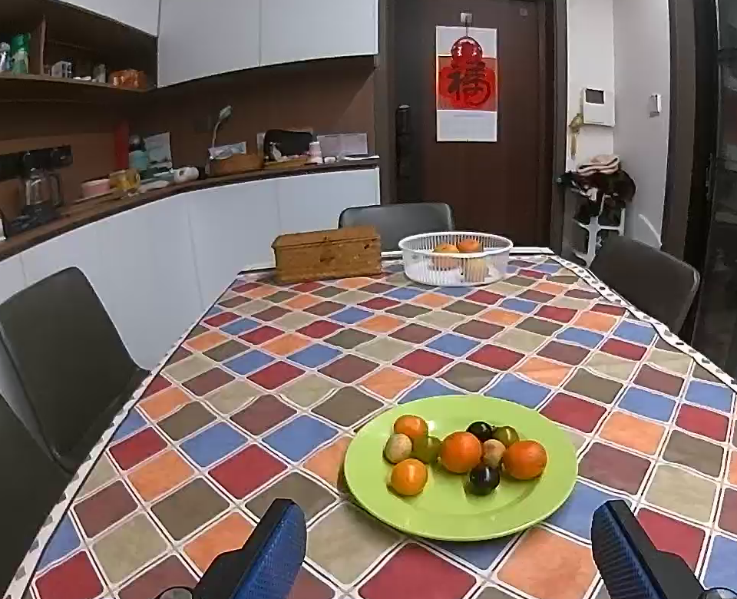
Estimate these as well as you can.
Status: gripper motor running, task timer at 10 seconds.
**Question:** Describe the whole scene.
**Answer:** A table with a colourful checked tablecloth stands in a room with white cabinets and a dark door. On the table are a plate of small round fruit or vegetables, a brown woven box and a white basket with more fruit. Dark chairs are placed around the table.

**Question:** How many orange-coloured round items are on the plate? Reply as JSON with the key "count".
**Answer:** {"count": 4}

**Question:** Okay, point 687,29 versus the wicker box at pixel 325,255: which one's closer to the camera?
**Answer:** the wicker box at pixel 325,255

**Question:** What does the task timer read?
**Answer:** The task timer reads 10 seconds.

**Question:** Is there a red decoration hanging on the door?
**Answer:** Yes, a red decoration is hanging on the door.

